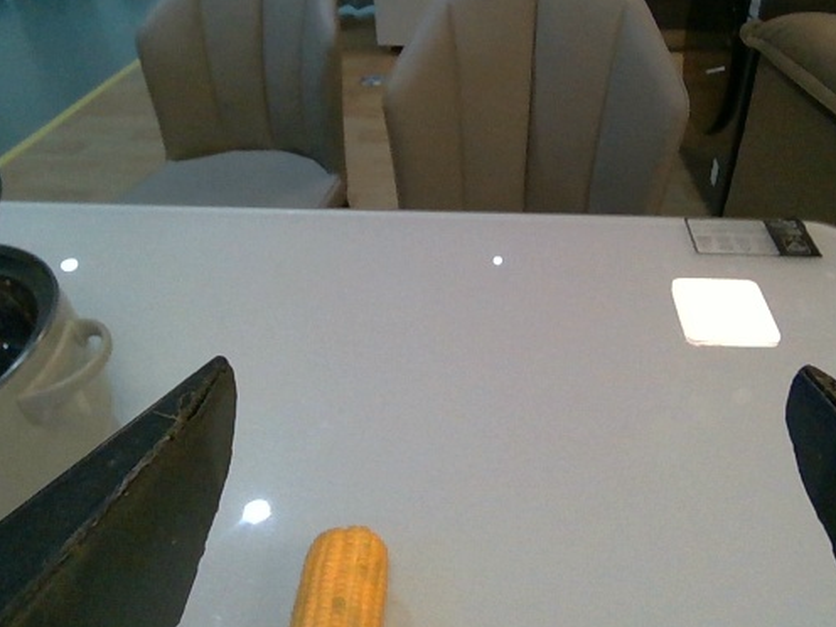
Relative to my fingertips, how far to the side is the corn? Around 2.9 in to the left.
How much further along its pointing direction must the tool tip go to reach the level of the corn? 5.9 in forward.
Teleop check: in the wrist view, should I jog up or down to line up with the corn, and how far? 11.4 in down in the tool frame.
